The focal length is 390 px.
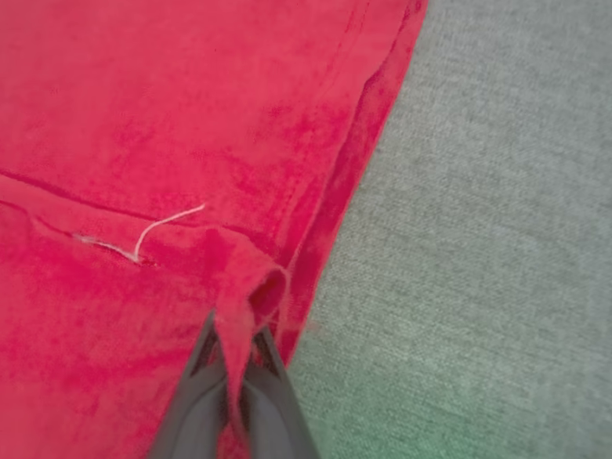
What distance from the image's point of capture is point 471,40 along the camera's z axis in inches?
5.86

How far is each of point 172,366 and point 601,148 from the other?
0.477ft

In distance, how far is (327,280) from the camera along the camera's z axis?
0.116m

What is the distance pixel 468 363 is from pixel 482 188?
5.2cm

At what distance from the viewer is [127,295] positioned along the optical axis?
0.105 m

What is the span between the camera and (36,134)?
12.2cm

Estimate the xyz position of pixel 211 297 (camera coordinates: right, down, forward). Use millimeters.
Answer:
(-26, 19, 106)

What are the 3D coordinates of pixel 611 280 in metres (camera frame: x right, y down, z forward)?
(0.084, 0.014, 0.122)

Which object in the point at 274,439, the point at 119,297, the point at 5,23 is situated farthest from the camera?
the point at 5,23

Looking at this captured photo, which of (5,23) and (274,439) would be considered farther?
(5,23)

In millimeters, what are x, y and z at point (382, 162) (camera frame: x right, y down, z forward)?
(23, -21, 129)

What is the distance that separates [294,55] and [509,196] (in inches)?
3.20

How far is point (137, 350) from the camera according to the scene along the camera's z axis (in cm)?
10.1

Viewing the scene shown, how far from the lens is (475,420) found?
0.352 ft

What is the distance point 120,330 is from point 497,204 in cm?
11.7

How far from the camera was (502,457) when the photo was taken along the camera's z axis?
105 mm

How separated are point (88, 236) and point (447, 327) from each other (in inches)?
4.24

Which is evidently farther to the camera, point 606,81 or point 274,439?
point 606,81

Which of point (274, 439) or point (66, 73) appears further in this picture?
point (66, 73)

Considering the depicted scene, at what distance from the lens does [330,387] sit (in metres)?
0.108

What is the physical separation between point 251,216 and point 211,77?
0.053m

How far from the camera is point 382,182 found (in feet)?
0.416

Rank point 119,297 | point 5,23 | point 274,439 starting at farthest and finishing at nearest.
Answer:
point 5,23 > point 119,297 > point 274,439
